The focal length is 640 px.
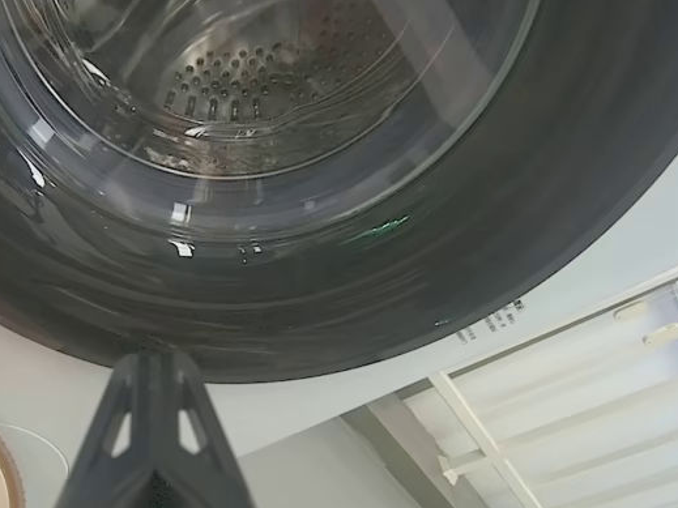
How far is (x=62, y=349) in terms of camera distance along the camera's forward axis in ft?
1.29

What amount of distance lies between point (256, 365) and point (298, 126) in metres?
0.15

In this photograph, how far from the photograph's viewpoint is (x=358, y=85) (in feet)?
1.22

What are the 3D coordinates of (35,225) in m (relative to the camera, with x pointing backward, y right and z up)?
(-0.351, -0.178, 0.017)

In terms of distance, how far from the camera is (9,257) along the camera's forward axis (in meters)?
0.35

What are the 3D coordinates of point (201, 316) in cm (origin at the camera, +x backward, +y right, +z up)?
(-39.7, -8.5, -4.1)

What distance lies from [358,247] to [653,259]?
0.579 ft

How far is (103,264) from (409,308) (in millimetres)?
187

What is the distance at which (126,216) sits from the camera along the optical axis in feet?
1.27

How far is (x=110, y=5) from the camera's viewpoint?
1.105ft

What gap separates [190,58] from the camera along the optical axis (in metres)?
0.36

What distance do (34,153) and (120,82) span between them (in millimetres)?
68

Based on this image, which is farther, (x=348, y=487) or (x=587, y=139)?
(x=348, y=487)

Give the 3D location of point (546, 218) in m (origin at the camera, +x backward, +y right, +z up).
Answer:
(-0.383, 0.107, 0.018)

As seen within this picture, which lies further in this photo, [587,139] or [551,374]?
[551,374]

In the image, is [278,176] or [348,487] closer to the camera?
[278,176]

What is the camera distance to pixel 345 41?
360 millimetres

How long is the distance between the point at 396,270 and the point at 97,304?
18.3cm

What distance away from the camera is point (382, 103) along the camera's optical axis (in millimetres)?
377

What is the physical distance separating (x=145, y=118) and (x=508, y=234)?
21.7cm

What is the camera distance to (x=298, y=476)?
47.95 inches
